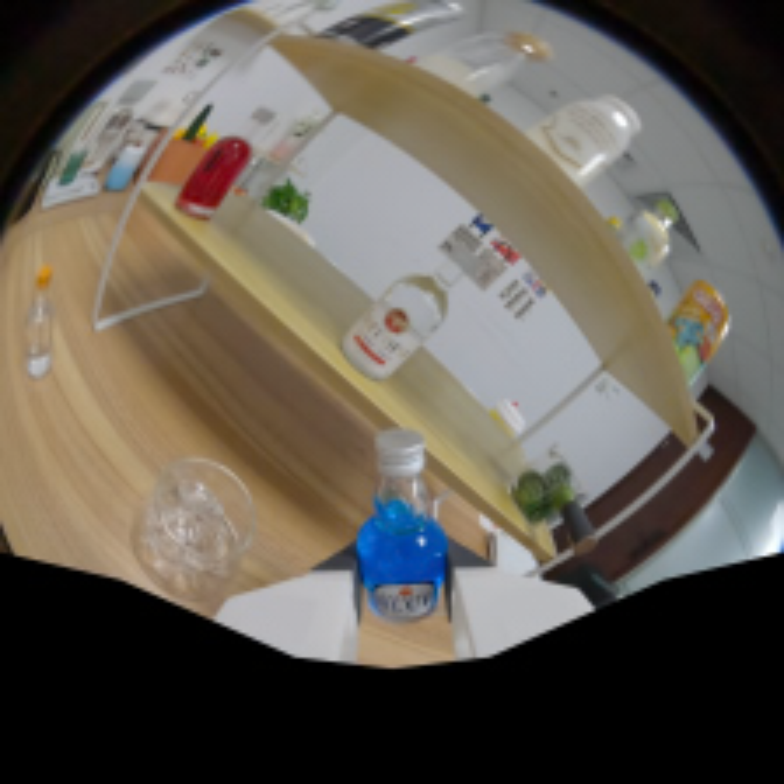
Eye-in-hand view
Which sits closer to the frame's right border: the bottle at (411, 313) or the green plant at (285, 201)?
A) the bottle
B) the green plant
A
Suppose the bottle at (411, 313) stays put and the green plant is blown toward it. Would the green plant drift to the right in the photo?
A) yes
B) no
A
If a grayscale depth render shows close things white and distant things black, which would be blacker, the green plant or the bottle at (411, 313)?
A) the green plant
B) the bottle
A
